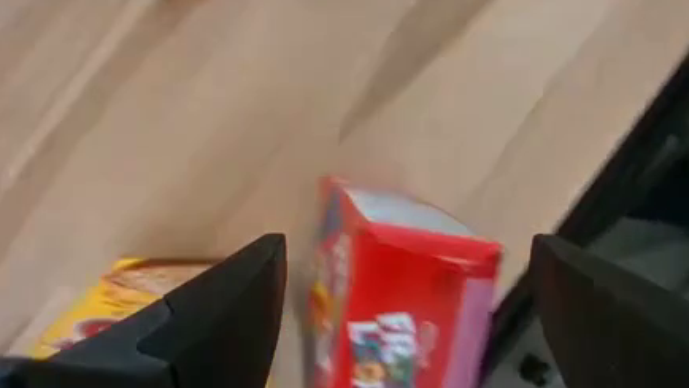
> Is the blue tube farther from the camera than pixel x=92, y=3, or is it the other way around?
not found
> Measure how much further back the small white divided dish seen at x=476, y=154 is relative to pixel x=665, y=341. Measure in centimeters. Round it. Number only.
not found
> Less than 20 centimetres between the lens and pixel x=178, y=116? Yes or no?
no
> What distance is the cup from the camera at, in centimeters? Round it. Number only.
not in frame
> What's the distance from my viewpoint to the red cereal box, in centimeters? Round it. Number only.
14
